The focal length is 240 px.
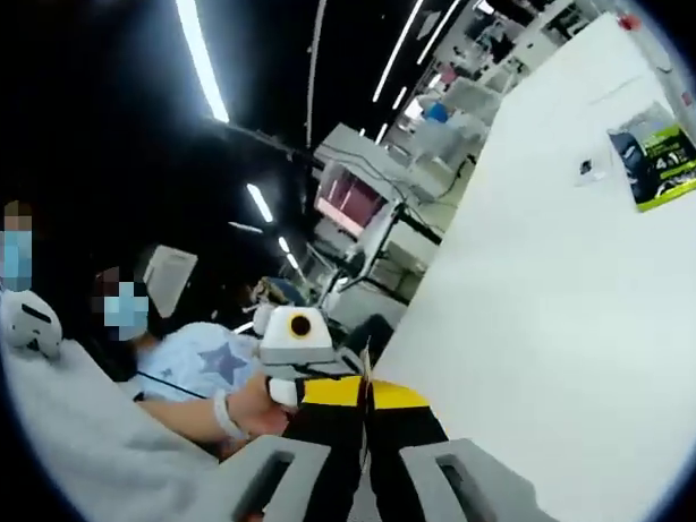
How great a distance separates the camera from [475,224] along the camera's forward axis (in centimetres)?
43.3

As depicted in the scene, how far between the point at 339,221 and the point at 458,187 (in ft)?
8.891

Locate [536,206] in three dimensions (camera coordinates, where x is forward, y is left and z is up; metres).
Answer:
(0.261, -0.270, 0.082)

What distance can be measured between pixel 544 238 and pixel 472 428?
234 millimetres

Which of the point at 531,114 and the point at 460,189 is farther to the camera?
the point at 460,189

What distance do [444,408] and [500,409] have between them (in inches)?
3.24

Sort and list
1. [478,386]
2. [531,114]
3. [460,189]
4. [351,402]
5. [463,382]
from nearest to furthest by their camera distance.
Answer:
[351,402] < [478,386] < [463,382] < [531,114] < [460,189]

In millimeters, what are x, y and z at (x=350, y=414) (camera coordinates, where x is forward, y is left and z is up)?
(72, 0, -54)

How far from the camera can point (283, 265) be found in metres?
4.545

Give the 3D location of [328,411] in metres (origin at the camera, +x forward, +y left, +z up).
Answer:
(0.073, 0.008, -0.054)

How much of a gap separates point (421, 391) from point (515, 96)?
3.231 feet

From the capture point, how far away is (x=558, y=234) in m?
0.198

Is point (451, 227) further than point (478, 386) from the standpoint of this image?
Yes

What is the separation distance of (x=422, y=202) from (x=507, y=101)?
12.196 feet

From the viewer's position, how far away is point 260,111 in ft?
8.275

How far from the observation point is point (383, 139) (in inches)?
194.35

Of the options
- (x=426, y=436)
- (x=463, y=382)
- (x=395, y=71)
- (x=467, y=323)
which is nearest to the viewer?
(x=426, y=436)

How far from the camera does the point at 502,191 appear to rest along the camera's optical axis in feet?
1.260

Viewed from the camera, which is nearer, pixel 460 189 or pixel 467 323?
pixel 467 323

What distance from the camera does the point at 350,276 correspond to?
2.127 feet

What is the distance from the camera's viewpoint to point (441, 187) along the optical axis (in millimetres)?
3269

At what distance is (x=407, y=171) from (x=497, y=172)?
3.364 metres

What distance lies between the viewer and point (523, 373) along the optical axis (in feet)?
0.516
